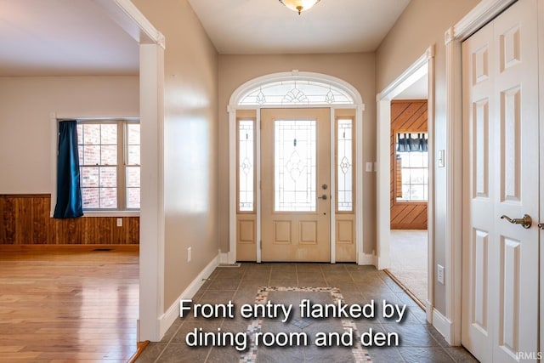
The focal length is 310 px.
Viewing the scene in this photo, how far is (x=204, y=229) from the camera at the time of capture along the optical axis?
142 inches

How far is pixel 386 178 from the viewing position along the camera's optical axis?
409cm

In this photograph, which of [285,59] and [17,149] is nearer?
[285,59]

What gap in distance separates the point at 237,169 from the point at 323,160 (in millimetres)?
1217

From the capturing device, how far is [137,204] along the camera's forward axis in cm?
557

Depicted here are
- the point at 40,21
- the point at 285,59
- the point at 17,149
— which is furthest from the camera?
the point at 17,149

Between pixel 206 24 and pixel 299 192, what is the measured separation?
2409mm

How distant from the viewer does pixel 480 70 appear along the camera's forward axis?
203 cm

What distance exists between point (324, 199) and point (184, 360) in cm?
281

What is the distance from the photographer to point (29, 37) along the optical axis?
3814mm

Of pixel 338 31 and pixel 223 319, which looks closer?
pixel 223 319

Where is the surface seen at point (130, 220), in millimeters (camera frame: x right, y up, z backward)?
(-2486, -687, -5469)

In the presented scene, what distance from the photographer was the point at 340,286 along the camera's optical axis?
11.2 ft

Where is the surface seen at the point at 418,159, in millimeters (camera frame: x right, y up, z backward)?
(3531, 532, -7496)

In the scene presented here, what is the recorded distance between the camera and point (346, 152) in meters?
4.38

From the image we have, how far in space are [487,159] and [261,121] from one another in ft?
9.66

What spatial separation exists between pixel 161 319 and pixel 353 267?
2.66 meters

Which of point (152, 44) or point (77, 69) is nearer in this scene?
point (152, 44)

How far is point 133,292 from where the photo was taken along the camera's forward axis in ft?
11.0

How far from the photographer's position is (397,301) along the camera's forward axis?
9.93 feet

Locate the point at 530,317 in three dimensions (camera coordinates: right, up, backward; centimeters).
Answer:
(132, -69, -159)

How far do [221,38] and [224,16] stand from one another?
20.5 inches

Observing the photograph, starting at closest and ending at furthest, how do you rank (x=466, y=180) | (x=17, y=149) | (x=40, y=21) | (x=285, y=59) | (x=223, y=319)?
1. (x=466, y=180)
2. (x=223, y=319)
3. (x=40, y=21)
4. (x=285, y=59)
5. (x=17, y=149)
